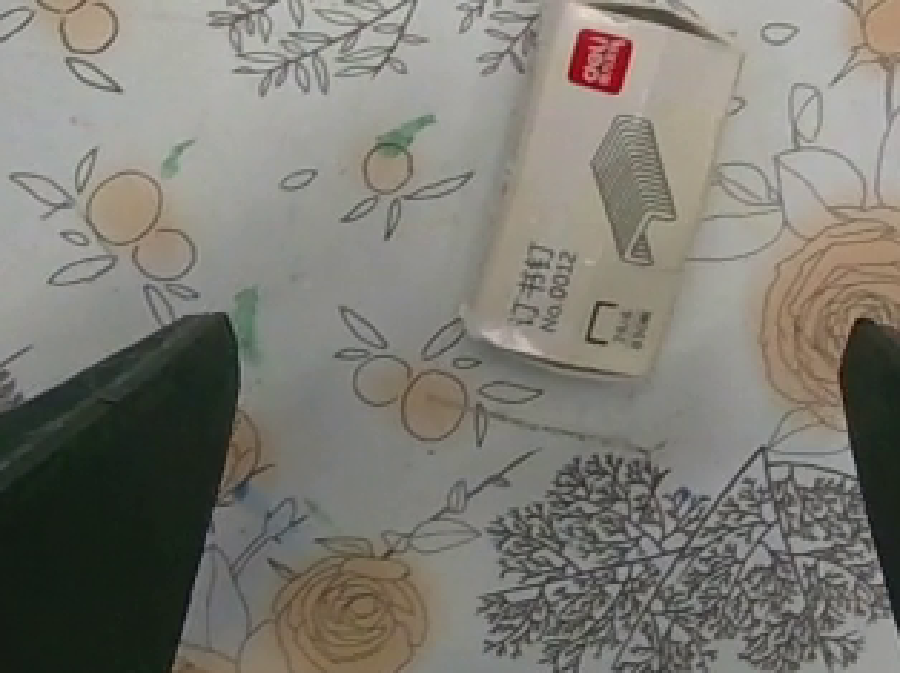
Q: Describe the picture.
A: Two dark gripper fingers reach over a pale surface printed with flowers, fruit and leaves, where a small whitish Deli staple box lies.
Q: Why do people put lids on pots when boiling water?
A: A lid traps heat, so the water boils sooner.
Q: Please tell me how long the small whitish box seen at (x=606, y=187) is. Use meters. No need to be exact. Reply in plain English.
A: around 0.06 metres
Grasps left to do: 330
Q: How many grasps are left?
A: 330 grasps
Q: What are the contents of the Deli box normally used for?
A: Fastening sheets of paper together
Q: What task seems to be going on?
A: Picking up a small box
